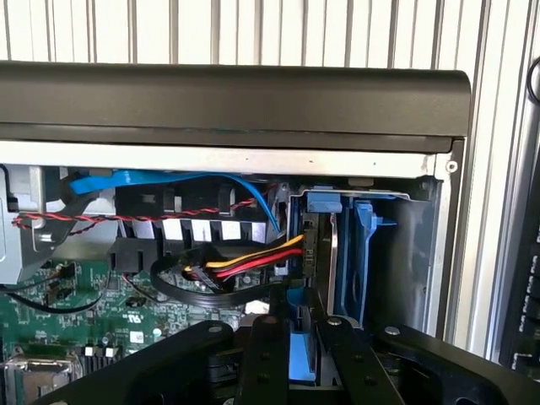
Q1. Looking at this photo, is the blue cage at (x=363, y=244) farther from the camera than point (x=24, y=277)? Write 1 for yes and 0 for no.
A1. 0

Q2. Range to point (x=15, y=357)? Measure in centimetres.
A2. 33.7 cm or so.

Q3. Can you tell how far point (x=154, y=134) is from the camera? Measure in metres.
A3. The depth is 0.151 m.

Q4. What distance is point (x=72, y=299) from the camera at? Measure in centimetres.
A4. 32.9 cm.

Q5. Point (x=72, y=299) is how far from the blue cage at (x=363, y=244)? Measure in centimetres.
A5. Around 29.4 cm.

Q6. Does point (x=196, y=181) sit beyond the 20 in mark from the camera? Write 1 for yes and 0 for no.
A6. 0

